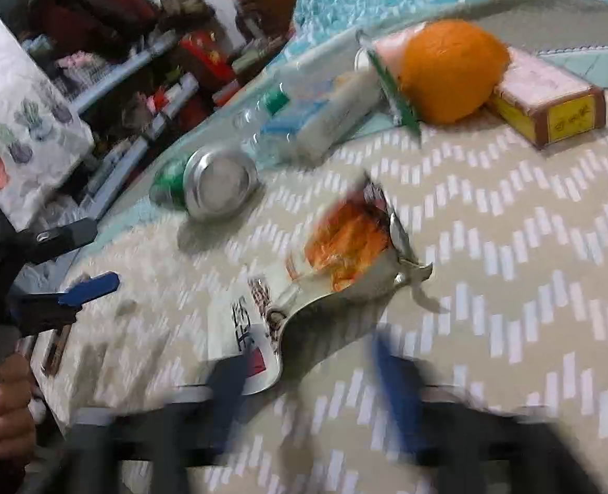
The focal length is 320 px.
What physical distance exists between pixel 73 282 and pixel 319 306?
1.763ft

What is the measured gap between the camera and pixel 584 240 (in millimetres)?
97

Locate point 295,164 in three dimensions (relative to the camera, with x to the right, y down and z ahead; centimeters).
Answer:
(-0.7, -7.0, 26.6)

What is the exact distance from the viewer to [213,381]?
8.6cm

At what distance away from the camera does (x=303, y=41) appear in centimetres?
78.9

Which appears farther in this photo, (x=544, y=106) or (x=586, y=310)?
(x=544, y=106)

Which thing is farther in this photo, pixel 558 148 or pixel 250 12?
pixel 250 12

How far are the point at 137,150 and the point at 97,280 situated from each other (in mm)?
1260

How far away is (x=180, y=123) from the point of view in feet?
5.492

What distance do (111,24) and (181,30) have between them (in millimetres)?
578

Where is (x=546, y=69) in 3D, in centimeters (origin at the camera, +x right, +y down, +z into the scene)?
(15.2, -11.6, 13.8)

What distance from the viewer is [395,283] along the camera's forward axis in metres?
0.140

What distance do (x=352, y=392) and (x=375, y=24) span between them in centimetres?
54.7

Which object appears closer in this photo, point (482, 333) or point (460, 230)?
point (482, 333)

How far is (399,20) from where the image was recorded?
414 millimetres

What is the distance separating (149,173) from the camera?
0.671 metres

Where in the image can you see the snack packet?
[313,279]

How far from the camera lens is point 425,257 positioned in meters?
0.142
